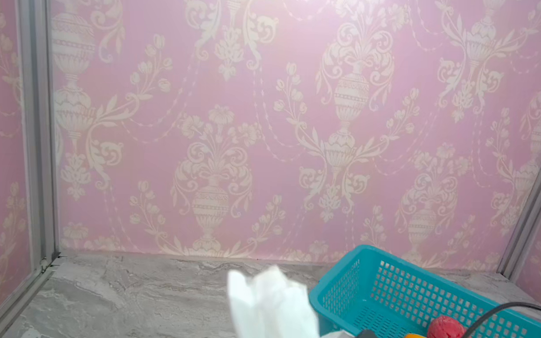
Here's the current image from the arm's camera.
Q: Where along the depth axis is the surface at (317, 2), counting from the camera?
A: 60.0 centimetres
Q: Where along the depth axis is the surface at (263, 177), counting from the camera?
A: 68.7 centimetres
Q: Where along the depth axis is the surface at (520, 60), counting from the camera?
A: 69.2 centimetres
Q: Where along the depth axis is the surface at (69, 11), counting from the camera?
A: 55.2 centimetres
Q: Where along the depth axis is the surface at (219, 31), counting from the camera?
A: 59.2 centimetres
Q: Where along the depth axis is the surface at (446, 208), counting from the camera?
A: 78.6 centimetres
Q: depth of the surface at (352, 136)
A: 69.0 centimetres
